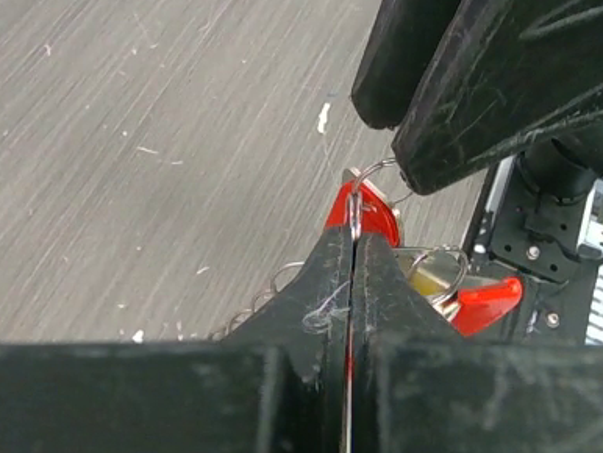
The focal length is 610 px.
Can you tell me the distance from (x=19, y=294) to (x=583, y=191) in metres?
0.44

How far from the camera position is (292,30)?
57.1 cm

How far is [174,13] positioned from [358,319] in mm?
536

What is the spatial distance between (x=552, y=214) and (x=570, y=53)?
1.370 feet

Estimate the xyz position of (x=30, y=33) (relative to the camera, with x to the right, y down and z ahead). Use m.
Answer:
(-0.237, -0.169, 0.543)

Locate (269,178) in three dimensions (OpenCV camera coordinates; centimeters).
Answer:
(-2.5, -3.9, 50.2)

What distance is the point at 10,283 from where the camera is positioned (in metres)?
0.45

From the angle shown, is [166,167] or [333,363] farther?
[166,167]

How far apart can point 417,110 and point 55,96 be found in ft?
1.53

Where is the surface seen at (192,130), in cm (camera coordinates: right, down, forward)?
(-9.0, -8.1, 51.6)

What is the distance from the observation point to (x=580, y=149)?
416 millimetres

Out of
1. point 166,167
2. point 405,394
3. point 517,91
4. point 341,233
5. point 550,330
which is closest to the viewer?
point 405,394

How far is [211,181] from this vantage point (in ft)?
1.63

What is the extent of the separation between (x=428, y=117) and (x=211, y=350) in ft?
0.29

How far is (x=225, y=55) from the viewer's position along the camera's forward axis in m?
0.55

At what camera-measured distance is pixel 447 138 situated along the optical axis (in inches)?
4.50

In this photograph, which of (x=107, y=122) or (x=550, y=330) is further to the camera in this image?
(x=107, y=122)

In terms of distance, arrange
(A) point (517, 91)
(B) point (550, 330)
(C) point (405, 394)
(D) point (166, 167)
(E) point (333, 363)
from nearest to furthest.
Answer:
(C) point (405, 394) → (E) point (333, 363) → (A) point (517, 91) → (B) point (550, 330) → (D) point (166, 167)

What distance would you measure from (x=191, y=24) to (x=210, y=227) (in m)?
0.21

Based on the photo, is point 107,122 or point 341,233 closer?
point 341,233

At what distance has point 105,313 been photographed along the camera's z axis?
0.45 m

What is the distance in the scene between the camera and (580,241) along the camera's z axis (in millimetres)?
495

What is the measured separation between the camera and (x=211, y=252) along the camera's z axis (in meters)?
0.47
